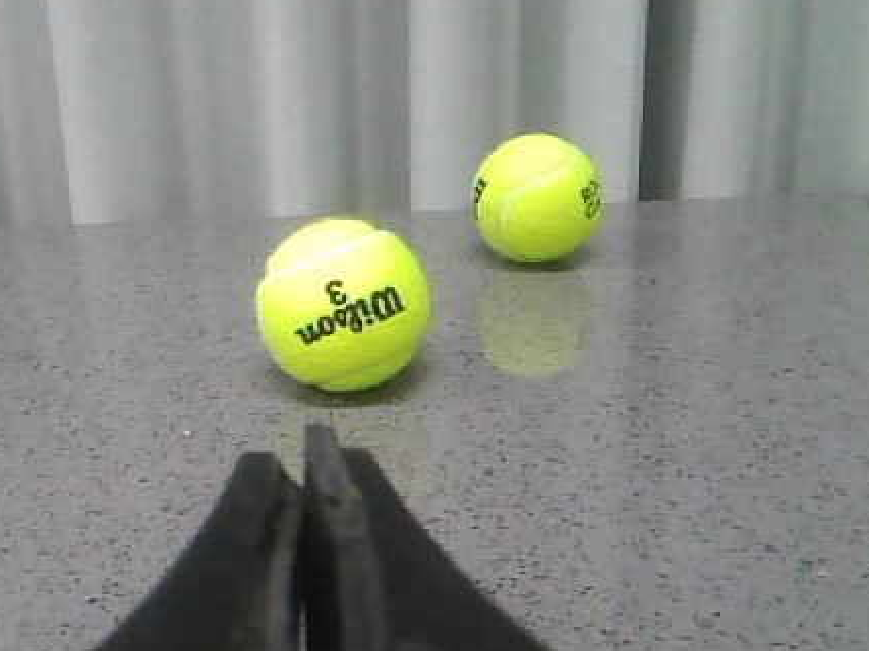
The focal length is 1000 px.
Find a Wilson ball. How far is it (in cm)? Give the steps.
Position in the image: (342, 304)
Endpoints: (257, 305), (430, 305)
Apparent span = 430 - 257 = 173 px
True span ≈ 6.6 cm
Depth = focal length · true span / apparent span = 1000 · 6.6 / 173 = 38.2 cm
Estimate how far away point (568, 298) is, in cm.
48.5
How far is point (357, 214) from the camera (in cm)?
67.8
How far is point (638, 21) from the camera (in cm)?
62.2
